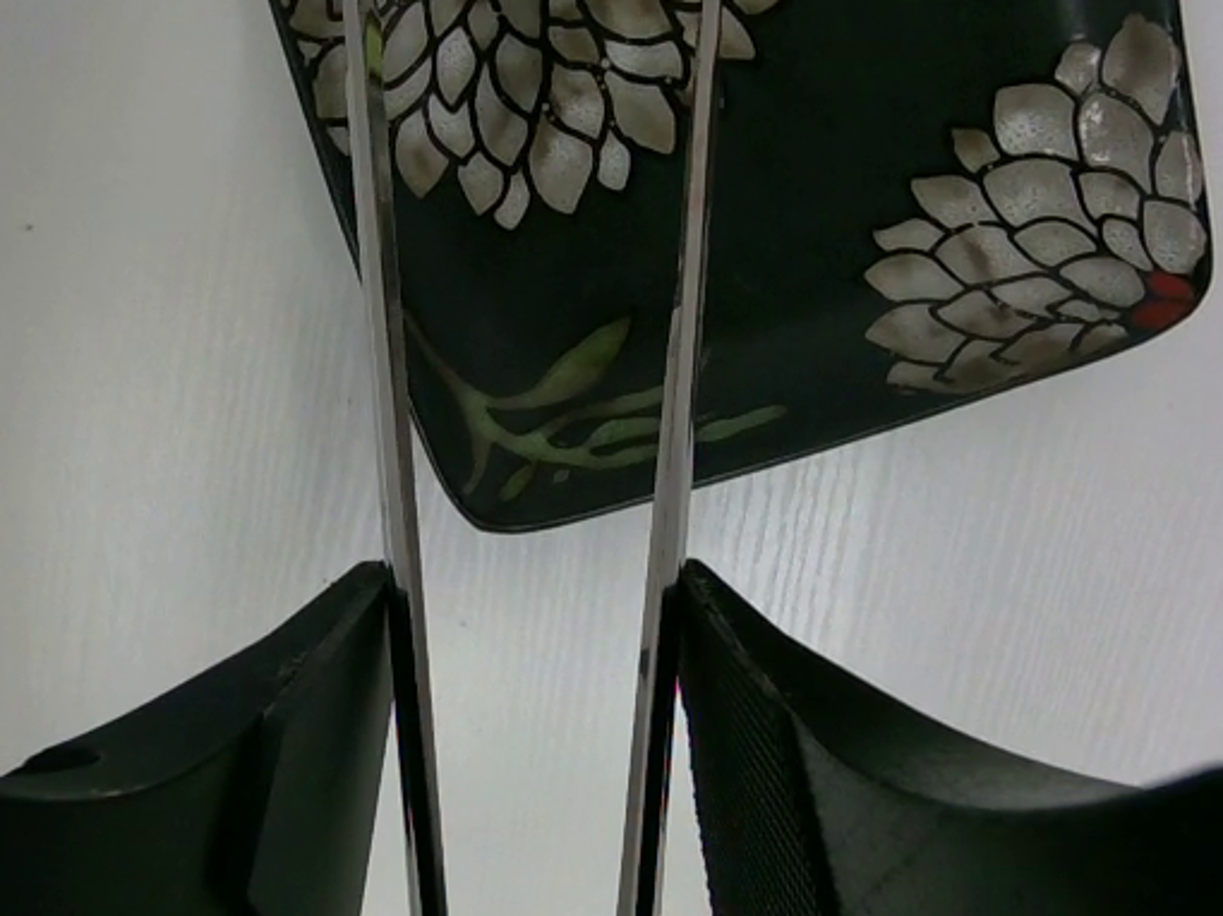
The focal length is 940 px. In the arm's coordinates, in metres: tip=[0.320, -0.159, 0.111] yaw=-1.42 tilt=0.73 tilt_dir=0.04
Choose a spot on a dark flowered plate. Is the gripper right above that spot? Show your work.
Dark flowered plate: pixel (943, 56)
Spot straight below the gripper: (502, 508)
Error right in the image ~ 0.107 m
Error up in the image ~ 0.105 m
Image right, in the arm's axes = (cos(yaw), sin(yaw)) = (cos(-1.42), sin(-1.42)) = (0.150, -0.989)
Image up, in the arm's axes = (-sin(yaw), cos(yaw)) = (0.989, 0.150)
Move = error right * image right + error up * image up = 0.107 * (0.150, -0.989) + 0.105 * (0.989, 0.150) = (0.120, -0.090) m
New position = tip + move = (0.320, -0.159) + (0.120, -0.090) = (0.440, -0.249) m
Distance to move = sqrt(0.120**2 + (-0.090)**2) = 0.150 m
Lined up (within 0.02 m)? 0.150 >= 0.02, so no
